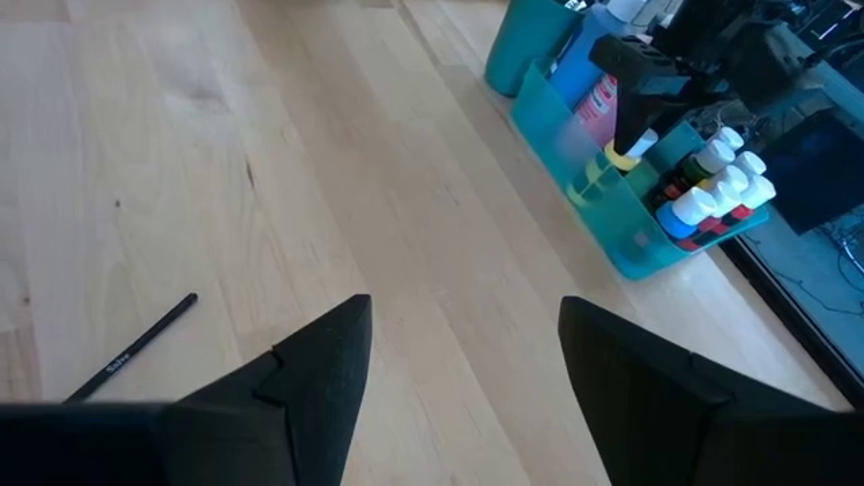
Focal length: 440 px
The bottle seen at (608, 19) has a depth from the camera of 40.0 cm.
To line up with the bottle seen at (608, 19), the gripper must shift right.
